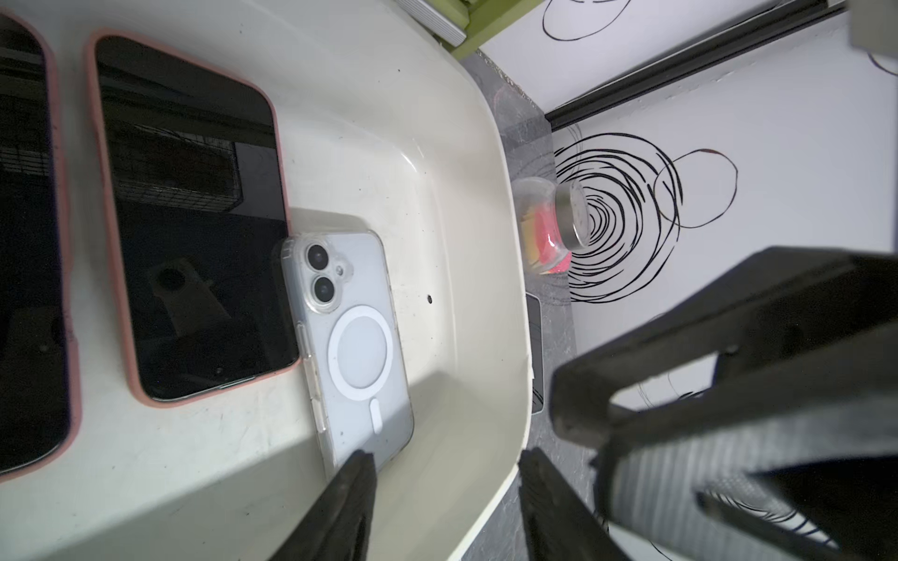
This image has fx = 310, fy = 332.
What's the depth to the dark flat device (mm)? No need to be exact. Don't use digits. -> one hundred forty-seven millimetres
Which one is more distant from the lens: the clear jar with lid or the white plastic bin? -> the clear jar with lid
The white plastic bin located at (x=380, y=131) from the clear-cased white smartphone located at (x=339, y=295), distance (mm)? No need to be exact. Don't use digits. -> one hundred twenty-seven millimetres
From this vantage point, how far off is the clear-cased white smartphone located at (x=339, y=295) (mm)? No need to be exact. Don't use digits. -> one hundred ninety-two millimetres
